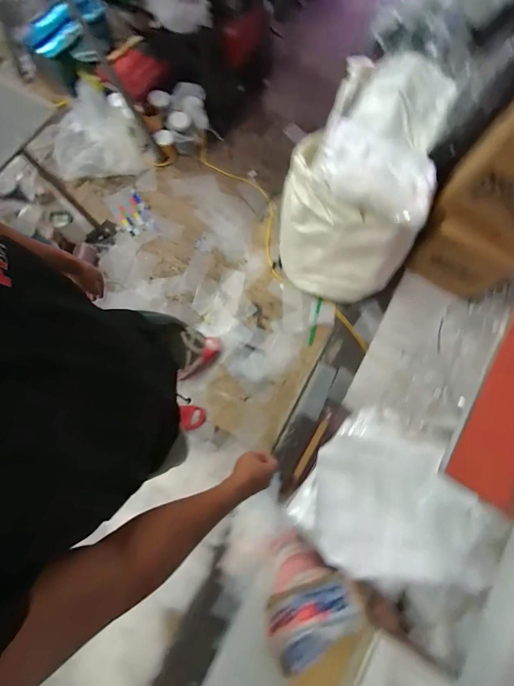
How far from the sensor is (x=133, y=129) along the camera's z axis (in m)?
1.59

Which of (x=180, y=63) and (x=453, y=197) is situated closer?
(x=453, y=197)

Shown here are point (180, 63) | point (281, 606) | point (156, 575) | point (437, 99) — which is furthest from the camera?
point (180, 63)

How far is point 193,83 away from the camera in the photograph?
5.236ft

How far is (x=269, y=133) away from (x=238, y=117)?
0.633ft

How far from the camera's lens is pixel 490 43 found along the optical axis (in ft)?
5.62

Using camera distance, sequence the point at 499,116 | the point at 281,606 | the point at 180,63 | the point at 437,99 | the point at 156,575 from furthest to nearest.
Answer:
1. the point at 180,63
2. the point at 437,99
3. the point at 499,116
4. the point at 281,606
5. the point at 156,575

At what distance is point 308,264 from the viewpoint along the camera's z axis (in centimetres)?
151.0

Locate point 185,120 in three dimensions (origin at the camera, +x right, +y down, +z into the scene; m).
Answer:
(-0.386, -1.204, 1.647)

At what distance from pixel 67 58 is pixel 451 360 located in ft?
7.98

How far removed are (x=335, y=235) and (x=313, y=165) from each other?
0.29 metres

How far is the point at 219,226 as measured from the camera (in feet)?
5.44

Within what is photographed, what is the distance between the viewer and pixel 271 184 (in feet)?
5.82

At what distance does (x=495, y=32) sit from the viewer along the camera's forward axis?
1.66 meters

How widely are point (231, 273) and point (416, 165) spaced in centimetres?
93.9

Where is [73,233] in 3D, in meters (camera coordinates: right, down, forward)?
(-0.922, -0.552, 1.535)

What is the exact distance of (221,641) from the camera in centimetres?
116.8

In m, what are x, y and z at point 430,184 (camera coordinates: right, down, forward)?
(0.725, -0.662, 1.274)

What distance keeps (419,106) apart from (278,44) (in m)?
1.27

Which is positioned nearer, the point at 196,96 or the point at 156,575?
the point at 156,575

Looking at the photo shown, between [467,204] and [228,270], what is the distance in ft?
3.59

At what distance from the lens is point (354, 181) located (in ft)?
3.90

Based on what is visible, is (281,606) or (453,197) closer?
(281,606)
